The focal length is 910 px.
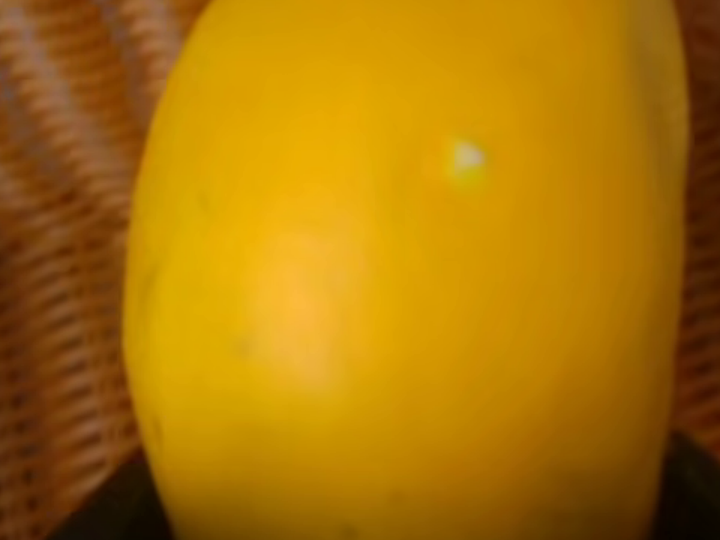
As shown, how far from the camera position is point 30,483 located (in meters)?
0.213

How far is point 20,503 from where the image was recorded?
21.1 cm

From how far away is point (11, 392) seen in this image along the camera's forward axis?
0.722ft

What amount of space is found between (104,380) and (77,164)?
55 millimetres

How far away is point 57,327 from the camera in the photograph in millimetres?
226

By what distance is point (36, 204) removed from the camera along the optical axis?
0.765 feet

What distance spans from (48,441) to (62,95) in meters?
0.081

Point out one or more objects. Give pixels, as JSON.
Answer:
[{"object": "mango", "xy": [404, 263]}]

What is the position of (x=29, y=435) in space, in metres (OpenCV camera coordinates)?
(-0.078, 0.039, 0.217)

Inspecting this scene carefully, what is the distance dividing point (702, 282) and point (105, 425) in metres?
0.148

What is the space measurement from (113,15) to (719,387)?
0.533 ft

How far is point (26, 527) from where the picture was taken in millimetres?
209

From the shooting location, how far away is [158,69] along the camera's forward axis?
0.705 feet

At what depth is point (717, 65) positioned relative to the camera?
0.241 metres

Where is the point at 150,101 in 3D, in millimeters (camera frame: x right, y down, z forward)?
(-51, -41, 222)
